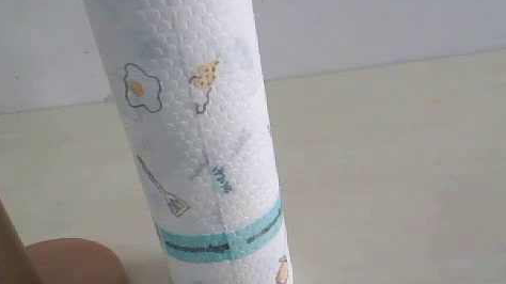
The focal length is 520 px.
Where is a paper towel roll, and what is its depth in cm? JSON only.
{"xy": [174, 27], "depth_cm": 23.7}
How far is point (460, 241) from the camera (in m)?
0.388
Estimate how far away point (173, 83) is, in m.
0.250
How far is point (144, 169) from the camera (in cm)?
28.8
